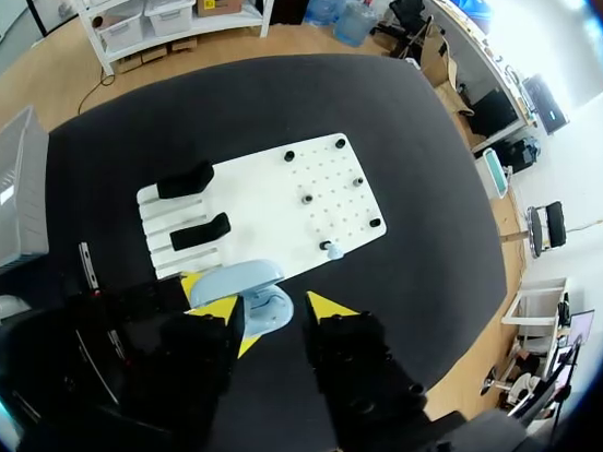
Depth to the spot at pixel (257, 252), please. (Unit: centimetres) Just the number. 25.9
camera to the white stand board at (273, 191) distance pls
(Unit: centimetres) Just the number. 27.6
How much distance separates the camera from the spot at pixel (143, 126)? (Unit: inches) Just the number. 9.7
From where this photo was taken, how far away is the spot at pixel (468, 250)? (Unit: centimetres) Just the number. 36.9
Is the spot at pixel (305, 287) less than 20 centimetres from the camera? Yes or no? no
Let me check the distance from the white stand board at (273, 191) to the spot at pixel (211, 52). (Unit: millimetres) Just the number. 1476
